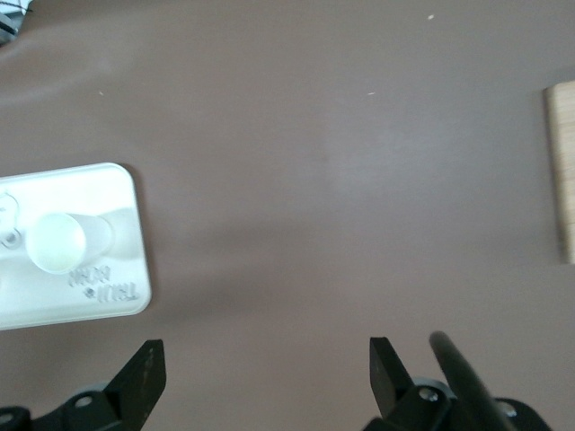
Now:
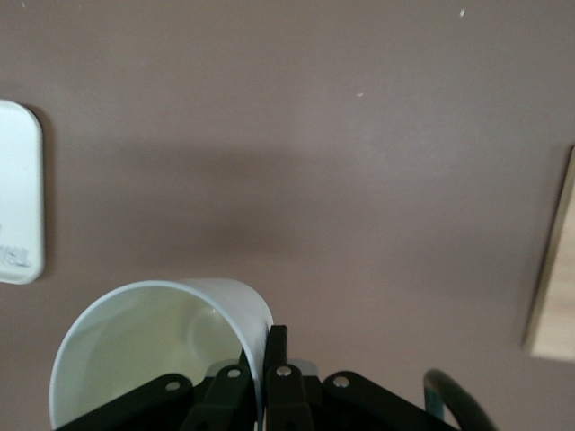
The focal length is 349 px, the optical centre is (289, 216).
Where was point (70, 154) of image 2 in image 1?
[158, 195]
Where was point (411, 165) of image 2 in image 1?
[428, 135]
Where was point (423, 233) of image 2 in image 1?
[453, 184]
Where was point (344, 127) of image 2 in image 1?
[369, 119]
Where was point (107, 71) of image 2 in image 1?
[177, 124]
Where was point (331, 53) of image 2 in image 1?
[345, 68]
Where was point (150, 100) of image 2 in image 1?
[215, 137]
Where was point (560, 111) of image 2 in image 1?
[527, 66]
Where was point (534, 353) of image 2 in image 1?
[574, 258]
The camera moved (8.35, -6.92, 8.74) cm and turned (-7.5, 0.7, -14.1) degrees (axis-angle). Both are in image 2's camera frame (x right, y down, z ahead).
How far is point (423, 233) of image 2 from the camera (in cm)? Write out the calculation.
Match in image 1: (453, 184)
Lens distortion: small
Without the rotation = (453, 184) rotated by (7.5, -0.7, 14.1) degrees = (458, 179)
Disparity in y = 179 - 233 = -54 px
Pixels from centre = 179 - 216 = -37 px
Depth = (focal length · move down - pixels from centre · move ahead) / disparity = (349 · (-6.92) - (-37) · 8.74) / (-54) = (-2415.08 - (-323.38)) / (-54) = -2091.7 / (-54) = 38.7 cm
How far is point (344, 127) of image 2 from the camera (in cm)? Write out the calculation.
Match in image 1: (369, 119)
Lens distortion: small
Without the rotation = (369, 119) rotated by (7.5, -0.7, 14.1) degrees = (396, 92)
Disparity in x = 396 - 344 = 52 px
Pixels from centre = 396 - 289 = 107 px
Depth = (focal length · move right - pixels from centre · move ahead) / disparity = (349 · 8.35 - 107 · 8.74) / 52 = (2914.15 - 935.18) / 52 = 1978.97 / 52 = 38.1 cm
